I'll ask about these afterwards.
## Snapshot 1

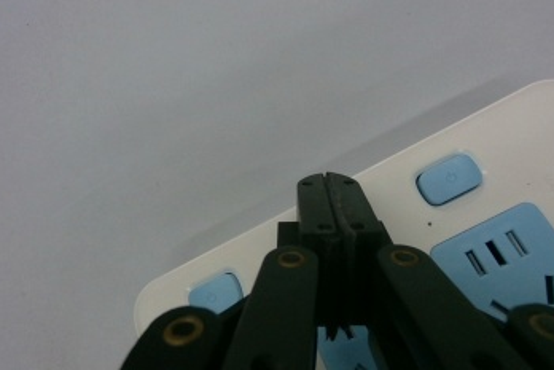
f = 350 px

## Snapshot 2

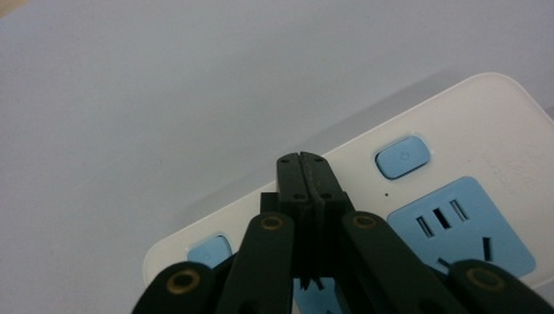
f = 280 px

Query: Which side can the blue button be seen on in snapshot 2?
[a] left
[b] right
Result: b
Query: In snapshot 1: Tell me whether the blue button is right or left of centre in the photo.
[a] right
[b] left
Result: a
